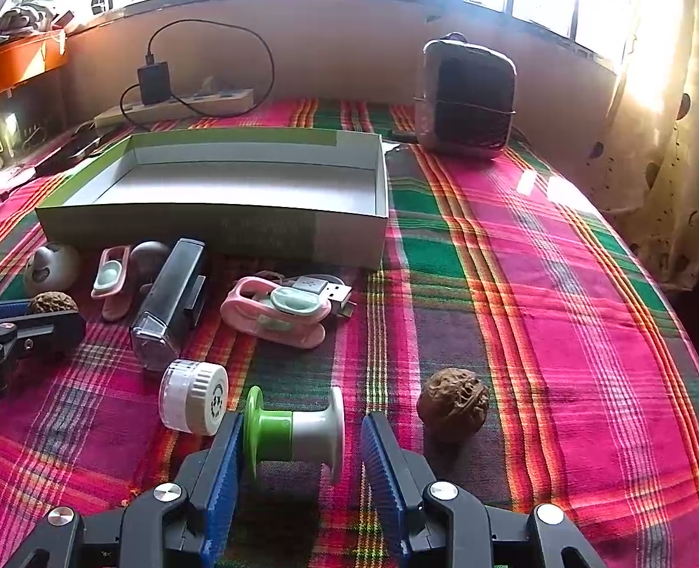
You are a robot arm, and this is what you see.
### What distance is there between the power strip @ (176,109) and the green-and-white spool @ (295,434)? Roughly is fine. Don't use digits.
five hundred twenty-four millimetres

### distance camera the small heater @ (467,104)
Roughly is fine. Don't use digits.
three hundred forty-three millimetres

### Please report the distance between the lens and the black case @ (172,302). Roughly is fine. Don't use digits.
one hundred forty-three millimetres

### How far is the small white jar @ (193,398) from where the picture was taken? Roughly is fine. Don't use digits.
one hundred ten millimetres

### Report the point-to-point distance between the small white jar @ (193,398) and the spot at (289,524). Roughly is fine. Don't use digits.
fifty-five millimetres

